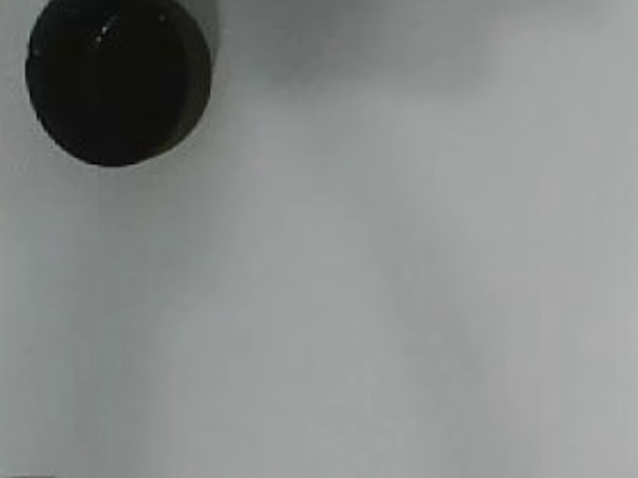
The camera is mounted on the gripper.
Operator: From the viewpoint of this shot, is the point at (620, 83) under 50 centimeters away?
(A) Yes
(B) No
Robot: (A)
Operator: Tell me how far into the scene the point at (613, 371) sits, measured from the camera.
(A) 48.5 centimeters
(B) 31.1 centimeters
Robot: (B)
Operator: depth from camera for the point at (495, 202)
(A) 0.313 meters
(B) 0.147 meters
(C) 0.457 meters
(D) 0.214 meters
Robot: (A)
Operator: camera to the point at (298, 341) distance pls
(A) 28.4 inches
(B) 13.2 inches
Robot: (B)
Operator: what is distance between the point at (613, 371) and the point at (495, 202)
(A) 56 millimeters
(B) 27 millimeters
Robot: (A)
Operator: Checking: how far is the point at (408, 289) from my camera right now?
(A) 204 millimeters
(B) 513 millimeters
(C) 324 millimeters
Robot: (C)
